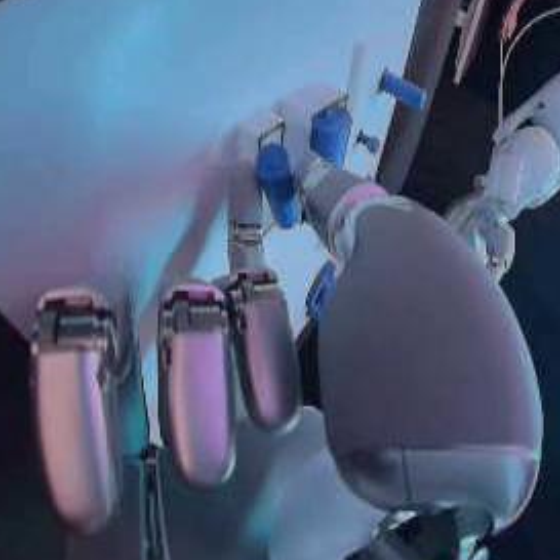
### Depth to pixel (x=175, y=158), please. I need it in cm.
10.7

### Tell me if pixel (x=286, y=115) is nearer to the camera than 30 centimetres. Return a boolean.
True

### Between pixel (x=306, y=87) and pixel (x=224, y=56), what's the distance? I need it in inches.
2.7

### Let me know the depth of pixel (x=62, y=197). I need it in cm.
7.5

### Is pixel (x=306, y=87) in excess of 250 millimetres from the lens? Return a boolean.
False

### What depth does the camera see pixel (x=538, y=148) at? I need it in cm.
25.1

